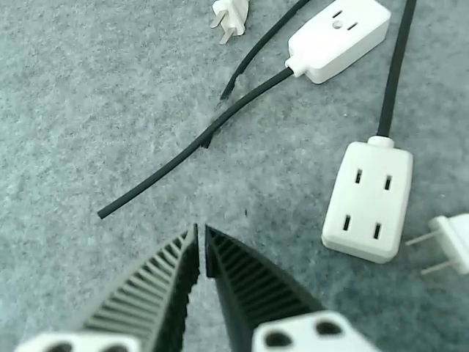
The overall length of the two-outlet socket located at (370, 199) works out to 5.7 cm.
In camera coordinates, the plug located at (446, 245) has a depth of 13.8 cm.
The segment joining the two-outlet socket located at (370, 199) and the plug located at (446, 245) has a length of 3.6 cm.
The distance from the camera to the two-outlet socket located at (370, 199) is 14.0 cm.
